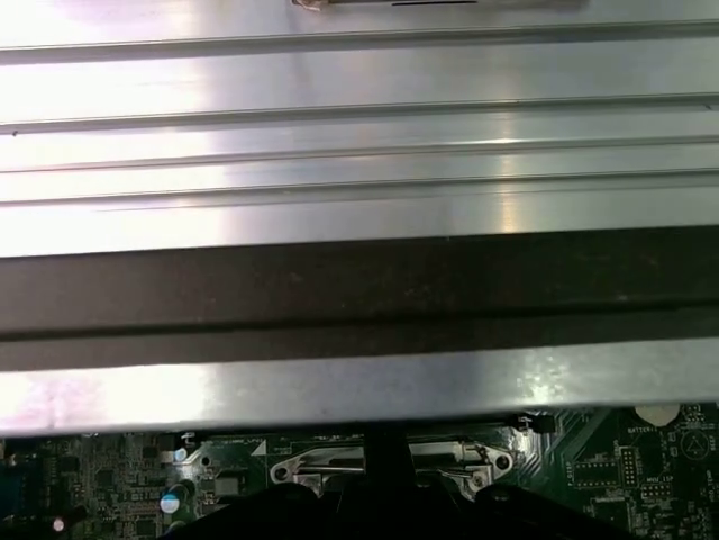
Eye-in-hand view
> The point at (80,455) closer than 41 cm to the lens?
Yes.
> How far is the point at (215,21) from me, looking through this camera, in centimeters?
22.7 cm.
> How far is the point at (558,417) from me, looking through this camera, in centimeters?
19.0 cm.
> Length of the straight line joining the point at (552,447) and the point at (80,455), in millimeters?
202 mm.
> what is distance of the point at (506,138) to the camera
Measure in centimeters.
22.3 cm.
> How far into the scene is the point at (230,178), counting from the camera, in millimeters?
222 mm.
